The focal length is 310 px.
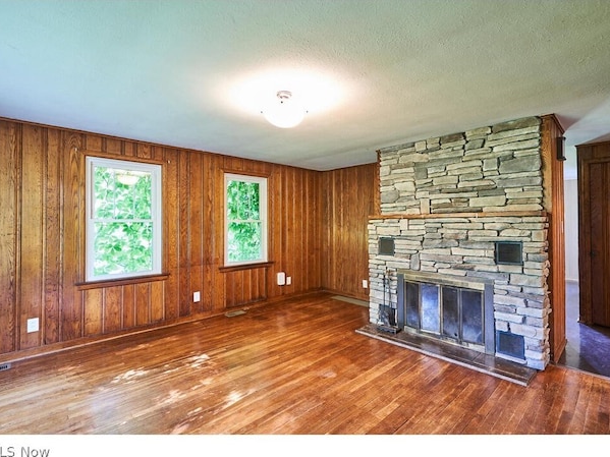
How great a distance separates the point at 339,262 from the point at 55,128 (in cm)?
449

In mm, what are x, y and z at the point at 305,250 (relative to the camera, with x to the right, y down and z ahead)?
(3, 421, 5891)

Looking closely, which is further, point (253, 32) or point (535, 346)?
point (535, 346)

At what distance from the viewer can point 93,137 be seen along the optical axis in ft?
11.8

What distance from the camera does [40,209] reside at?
3.28 metres

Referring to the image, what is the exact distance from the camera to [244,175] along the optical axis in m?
5.00

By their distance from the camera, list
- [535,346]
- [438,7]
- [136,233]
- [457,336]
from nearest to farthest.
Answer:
[438,7]
[535,346]
[457,336]
[136,233]

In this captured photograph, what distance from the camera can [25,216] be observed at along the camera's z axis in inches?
126

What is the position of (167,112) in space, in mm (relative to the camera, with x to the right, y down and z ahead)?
(-1259, -1064, 2896)

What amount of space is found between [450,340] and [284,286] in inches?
114

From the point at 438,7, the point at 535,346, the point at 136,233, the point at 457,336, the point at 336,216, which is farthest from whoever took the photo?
the point at 336,216

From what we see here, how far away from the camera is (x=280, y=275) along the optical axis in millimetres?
5470

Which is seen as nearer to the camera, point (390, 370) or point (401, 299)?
point (390, 370)

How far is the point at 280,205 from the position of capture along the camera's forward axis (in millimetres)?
5478

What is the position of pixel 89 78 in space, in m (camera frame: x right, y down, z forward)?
(-1.52, -1.05, 2.23)

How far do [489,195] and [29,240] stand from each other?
470 cm

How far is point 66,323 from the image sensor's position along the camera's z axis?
11.2 feet

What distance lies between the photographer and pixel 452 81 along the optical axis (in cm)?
222

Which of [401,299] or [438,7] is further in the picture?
[401,299]

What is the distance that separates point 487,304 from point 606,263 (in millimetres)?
2135

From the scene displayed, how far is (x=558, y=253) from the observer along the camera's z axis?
314cm

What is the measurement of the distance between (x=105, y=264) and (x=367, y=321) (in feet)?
11.0

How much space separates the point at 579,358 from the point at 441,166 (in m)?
2.33
